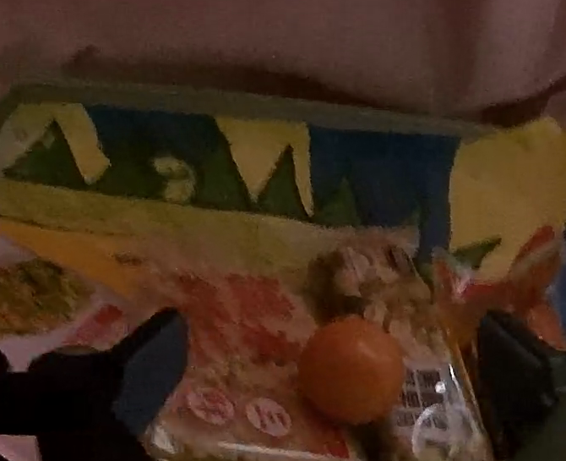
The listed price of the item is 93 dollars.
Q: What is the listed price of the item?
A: The listed price of the item is 93 dollars.
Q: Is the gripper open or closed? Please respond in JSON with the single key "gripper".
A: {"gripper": "open"}
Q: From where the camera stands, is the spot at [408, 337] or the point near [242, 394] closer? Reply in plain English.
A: Between the spot at [408, 337] and the point near [242, 394], the one more in the foreground is the point near [242, 394].
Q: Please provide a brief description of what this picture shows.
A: The picture shows a dimly lit view of a round orange fruit and several food packages on a colourfully patterned surface, with dark gripper fingers at the lower left and right edges.
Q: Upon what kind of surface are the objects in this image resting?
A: The objects are resting on a surface with a colourful pattern of blue, green and yellow shapes.
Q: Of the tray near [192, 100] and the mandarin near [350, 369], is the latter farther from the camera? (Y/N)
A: N.
